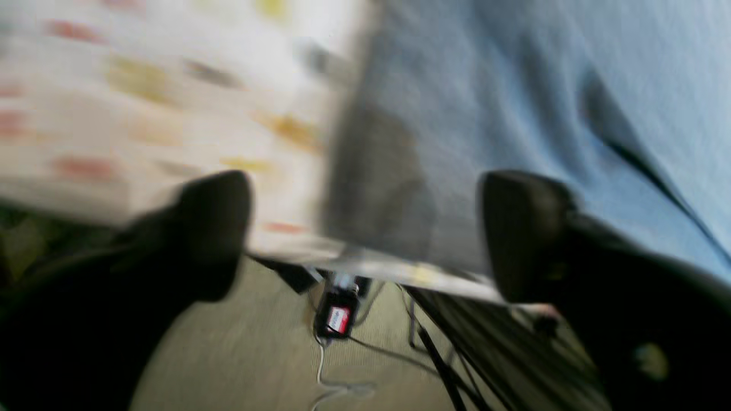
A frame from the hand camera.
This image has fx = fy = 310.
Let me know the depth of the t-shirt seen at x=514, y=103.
14.9 cm
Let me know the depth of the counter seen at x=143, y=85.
10.4 cm
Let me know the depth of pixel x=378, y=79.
12.8 cm
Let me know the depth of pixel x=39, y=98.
9.5 cm
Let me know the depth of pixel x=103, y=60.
9.9 cm
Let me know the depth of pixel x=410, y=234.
15.0 cm
